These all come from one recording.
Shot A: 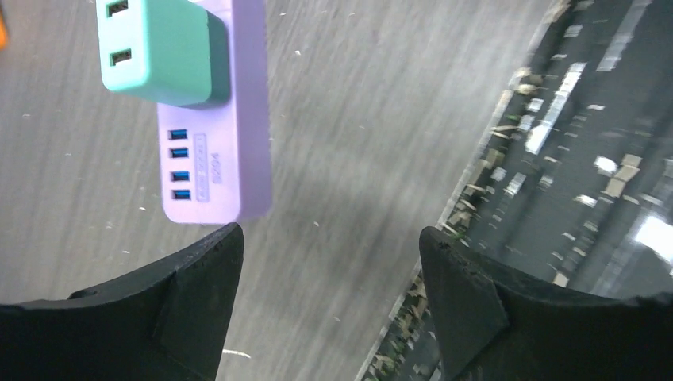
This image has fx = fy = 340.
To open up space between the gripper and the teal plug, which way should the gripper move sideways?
Right
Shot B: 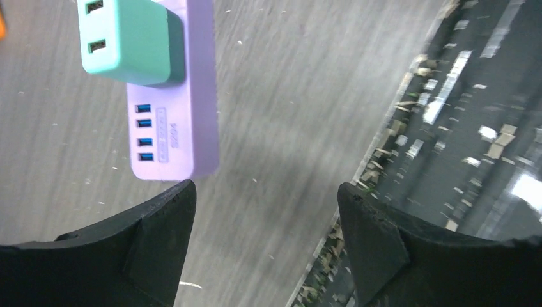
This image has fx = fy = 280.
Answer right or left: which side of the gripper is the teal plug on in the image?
Left
